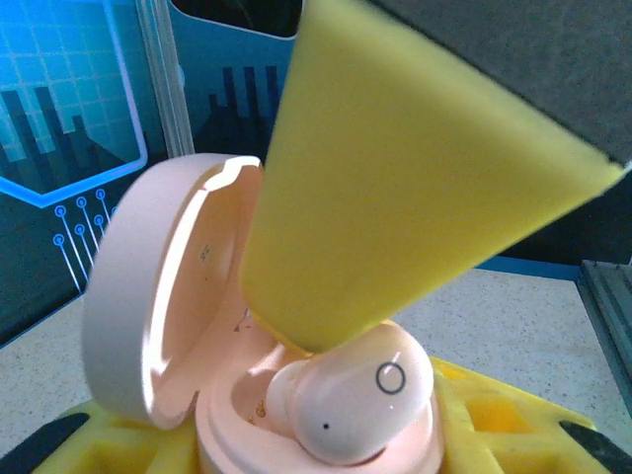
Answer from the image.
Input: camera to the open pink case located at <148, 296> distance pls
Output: 55 millimeters
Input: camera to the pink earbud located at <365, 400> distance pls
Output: 60 millimeters
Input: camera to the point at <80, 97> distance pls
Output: 577 millimeters
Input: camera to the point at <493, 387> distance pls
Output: 80 millimeters
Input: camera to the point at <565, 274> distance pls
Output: 591 millimeters
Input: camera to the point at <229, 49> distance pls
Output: 656 millimeters
